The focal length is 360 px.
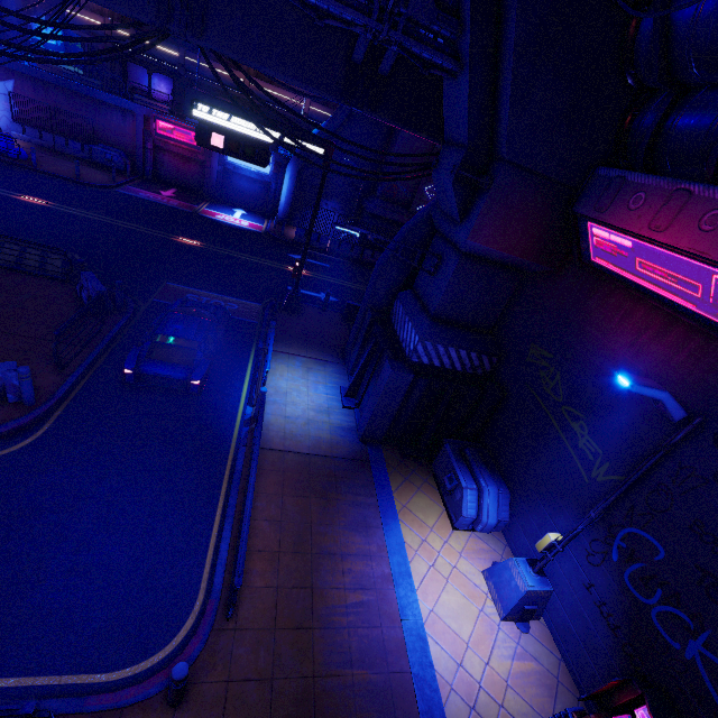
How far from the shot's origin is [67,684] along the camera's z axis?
5.29m

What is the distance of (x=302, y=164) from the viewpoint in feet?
90.4

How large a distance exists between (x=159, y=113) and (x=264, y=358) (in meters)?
24.5

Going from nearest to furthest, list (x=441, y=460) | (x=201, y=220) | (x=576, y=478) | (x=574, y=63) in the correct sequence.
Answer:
(x=574, y=63) < (x=576, y=478) < (x=441, y=460) < (x=201, y=220)

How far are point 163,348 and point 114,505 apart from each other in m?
4.06

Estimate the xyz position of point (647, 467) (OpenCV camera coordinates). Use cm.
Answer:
(500, 188, 622)

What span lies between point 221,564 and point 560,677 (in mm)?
7305

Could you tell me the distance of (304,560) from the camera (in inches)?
303

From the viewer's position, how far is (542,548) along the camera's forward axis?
773cm

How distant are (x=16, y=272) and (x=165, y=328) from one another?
7.47 meters

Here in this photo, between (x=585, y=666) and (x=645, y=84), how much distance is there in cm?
1174

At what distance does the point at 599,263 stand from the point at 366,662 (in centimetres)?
981

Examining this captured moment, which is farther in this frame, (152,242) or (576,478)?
(152,242)

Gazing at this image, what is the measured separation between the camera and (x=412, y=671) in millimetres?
6629

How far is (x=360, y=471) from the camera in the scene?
10234mm

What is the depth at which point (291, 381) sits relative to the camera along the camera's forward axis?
12609mm

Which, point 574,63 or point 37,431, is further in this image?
point 37,431

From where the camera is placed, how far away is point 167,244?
19.4 m

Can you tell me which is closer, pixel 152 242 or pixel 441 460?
pixel 441 460

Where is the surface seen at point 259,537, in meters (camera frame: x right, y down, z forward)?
(-2.15, 3.87, 7.77)

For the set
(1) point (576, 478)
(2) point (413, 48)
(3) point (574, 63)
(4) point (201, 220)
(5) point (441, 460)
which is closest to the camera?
(3) point (574, 63)

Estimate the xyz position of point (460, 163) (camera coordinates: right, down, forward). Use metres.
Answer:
(2.35, -4.52, 8.30)

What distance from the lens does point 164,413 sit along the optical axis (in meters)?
9.95
